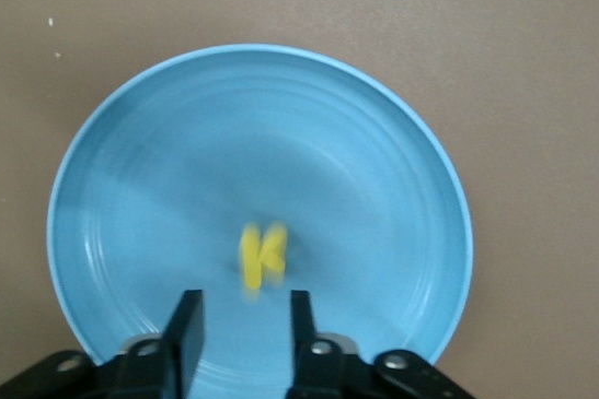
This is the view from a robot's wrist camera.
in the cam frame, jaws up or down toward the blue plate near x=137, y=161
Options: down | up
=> up
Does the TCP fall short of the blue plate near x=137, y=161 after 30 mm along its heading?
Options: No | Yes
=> Yes
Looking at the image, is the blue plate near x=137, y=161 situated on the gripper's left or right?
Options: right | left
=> left
